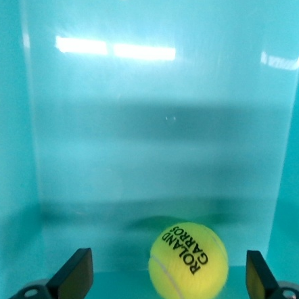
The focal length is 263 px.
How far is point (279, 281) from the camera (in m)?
0.182
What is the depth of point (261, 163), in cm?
24.9
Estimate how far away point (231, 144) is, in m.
0.238
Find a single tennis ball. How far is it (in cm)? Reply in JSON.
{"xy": [187, 265], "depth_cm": 18.9}
